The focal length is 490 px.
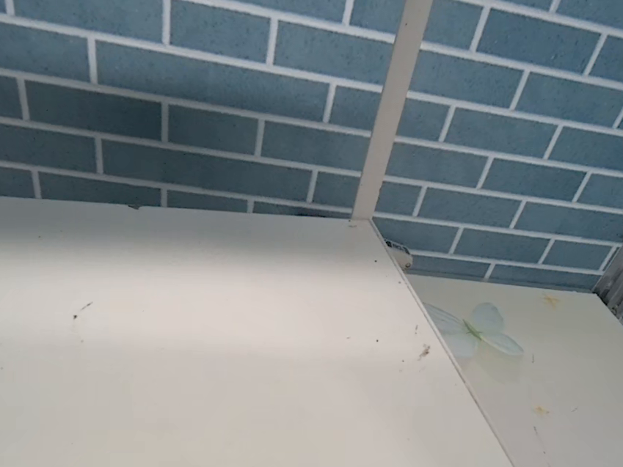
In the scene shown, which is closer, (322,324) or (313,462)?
(313,462)

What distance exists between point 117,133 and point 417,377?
1.343 feet

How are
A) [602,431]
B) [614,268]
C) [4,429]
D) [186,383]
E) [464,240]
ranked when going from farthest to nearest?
[614,268] → [464,240] → [602,431] → [186,383] → [4,429]

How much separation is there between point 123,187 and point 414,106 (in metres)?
0.30

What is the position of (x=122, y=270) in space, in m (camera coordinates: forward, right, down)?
(0.180, -0.070, 0.014)

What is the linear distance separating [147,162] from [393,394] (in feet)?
1.34

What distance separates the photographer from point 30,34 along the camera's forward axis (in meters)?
0.44

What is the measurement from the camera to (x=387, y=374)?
0.16 metres

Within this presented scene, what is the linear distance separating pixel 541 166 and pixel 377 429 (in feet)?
1.64

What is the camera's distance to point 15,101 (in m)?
0.46

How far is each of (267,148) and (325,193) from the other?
79mm

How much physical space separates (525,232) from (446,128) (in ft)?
0.58

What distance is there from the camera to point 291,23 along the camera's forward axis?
463 mm

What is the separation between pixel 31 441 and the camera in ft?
0.39

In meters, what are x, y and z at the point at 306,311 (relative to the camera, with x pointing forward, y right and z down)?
(0.183, -0.002, 0.029)

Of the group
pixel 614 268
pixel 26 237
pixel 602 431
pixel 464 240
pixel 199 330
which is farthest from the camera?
pixel 614 268

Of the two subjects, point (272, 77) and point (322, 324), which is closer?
point (322, 324)

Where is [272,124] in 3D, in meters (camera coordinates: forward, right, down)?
(0.502, -0.039, -0.095)

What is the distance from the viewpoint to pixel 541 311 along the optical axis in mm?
540

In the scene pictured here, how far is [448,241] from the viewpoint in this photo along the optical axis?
600 mm

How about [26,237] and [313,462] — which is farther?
[26,237]

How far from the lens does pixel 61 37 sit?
1.450ft

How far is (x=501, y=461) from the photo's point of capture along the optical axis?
143 millimetres
